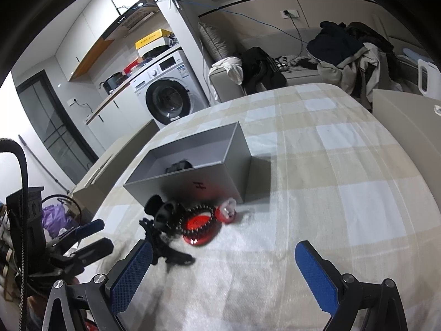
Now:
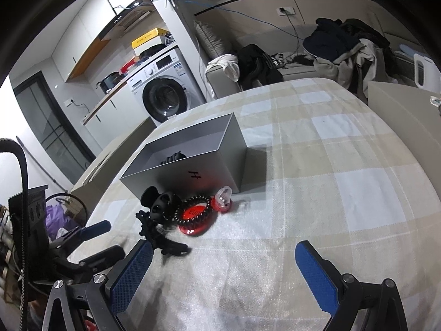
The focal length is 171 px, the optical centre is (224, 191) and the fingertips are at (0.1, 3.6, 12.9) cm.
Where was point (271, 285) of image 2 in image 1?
[273, 296]
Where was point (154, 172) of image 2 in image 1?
[158, 181]
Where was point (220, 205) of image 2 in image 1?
[224, 216]
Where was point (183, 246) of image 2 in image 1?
[187, 256]
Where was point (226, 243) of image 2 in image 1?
[230, 255]
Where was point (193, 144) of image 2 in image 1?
[198, 152]
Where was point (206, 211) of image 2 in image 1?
[210, 222]
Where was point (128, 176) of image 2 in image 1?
[132, 183]
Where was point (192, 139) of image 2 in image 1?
[197, 146]
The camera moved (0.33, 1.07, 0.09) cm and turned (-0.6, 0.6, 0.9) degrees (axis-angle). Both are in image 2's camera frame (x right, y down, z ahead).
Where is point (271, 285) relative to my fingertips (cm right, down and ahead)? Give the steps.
Match in image 1: (273, 296)
Lens distortion: too large to triangulate
Depth by eye ≈ 12.2 cm
Right of the camera ≈ 3.8 cm
Down from the camera ≈ 7.7 cm
From the fingertips = (right, down, depth) − fingertips = (3.8, 7.7, 12.2) − (0.1, 3.6, 12.9) = (3.7, 4.1, -0.7) cm
Between the fingers? no
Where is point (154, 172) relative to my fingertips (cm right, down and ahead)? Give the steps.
Match in image 1: (158, 181)
Lens distortion: small
Without the rotation = (158, 181) rotated by (0.6, -0.6, -0.9) degrees = (156, 180)
Parallax in y = 180 − 172 = 8 px, too small to triangulate
Depth by eye ≈ 20.8 cm
Right of the camera ≈ -9.2 cm
Down from the camera ≈ -2.5 cm
From the fingertips = (right, down, depth) − fingertips = (-9.2, -2.5, 20.8) − (0.1, 3.6, 12.9) = (-9.3, -6.1, 7.9) cm
Between the fingers? no
